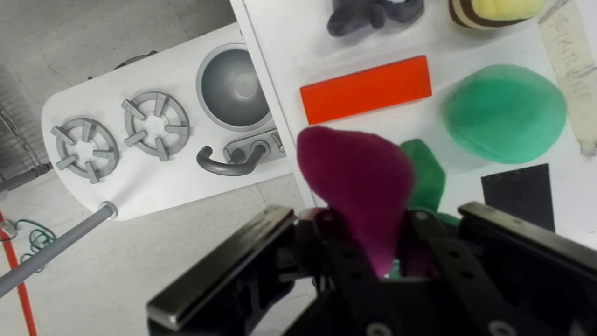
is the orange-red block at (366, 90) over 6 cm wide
nope

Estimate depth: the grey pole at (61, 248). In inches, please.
24.3

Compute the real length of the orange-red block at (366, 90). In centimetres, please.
9.1

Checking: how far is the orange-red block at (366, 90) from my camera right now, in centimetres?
24.8

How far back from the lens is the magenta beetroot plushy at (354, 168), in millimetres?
151

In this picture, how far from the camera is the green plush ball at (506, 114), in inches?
8.0

